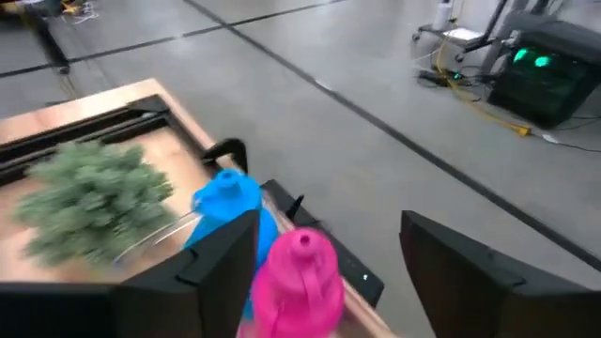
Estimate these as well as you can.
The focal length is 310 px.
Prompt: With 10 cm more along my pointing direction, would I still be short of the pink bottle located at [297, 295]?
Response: No

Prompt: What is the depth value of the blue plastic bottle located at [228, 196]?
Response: 22.5 cm

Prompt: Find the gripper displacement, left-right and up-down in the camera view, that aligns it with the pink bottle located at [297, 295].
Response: 1.2 cm left, 8.6 cm down

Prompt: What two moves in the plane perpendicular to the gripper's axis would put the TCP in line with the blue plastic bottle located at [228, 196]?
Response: 6.3 cm left, 4.1 cm down

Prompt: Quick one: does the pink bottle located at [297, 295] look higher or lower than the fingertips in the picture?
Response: Lower

